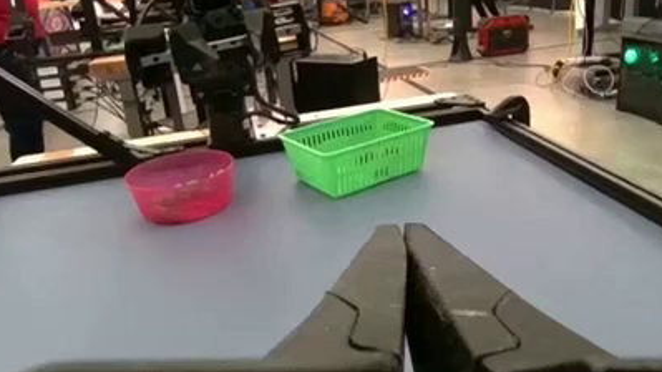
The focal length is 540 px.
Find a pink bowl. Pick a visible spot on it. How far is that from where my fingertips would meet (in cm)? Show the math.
Where the fingertips would meet: pixel (399, 258), depth ≈ 10.9 cm
Pink bowl: pixel (168, 195), depth ≈ 54.0 cm
Forward = object depth - fingertip depth = 54.0 - 10.9 = 43.1 cm
Right of the fingertips ≈ -18.9 cm
Down from the fingertips ≈ 1.0 cm
Straight-line distance = √(forward² + right² + down²) = √(43.1² + (-18.9)² + 1.0²) = 47.1 cm
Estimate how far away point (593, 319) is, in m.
0.356
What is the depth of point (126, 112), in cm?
197.6
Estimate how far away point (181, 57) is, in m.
0.541
